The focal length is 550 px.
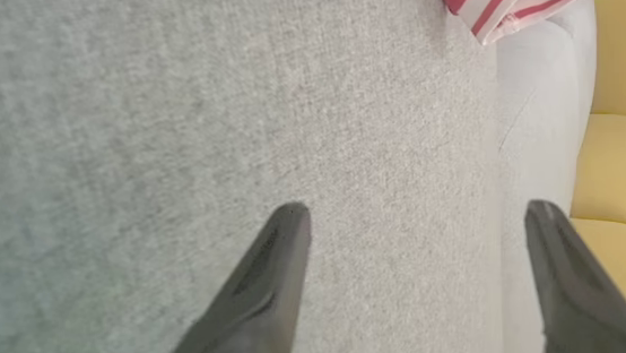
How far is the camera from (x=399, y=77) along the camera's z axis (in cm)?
19.0

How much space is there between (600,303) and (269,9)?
94mm

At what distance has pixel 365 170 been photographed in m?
0.172

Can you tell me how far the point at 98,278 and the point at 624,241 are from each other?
5.470 ft

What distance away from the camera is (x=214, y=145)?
0.392ft

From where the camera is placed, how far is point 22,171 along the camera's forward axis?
3.54 inches

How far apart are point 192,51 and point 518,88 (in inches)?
31.33

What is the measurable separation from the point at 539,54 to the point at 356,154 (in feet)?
3.391

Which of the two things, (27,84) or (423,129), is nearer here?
(27,84)

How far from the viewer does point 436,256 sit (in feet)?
0.764

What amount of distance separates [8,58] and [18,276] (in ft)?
0.106

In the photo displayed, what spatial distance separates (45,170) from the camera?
0.093 m

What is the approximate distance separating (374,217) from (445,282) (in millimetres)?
85

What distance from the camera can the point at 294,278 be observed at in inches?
3.68

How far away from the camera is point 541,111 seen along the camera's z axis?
84.7 centimetres

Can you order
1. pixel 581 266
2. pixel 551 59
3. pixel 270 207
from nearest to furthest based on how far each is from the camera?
pixel 581 266
pixel 270 207
pixel 551 59

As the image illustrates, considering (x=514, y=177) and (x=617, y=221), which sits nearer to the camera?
(x=514, y=177)

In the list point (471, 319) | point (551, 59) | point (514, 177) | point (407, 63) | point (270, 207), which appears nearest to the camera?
point (270, 207)

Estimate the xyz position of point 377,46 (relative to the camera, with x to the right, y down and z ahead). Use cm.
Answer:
(2.1, -4.1, 17.3)

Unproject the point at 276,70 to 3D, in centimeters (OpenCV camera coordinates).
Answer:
(-0.8, -2.5, 13.3)

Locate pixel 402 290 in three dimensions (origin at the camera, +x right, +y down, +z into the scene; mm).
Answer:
(33, 42, 203)

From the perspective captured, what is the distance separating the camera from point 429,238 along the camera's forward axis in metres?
0.227

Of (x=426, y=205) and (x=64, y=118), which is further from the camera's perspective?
(x=426, y=205)
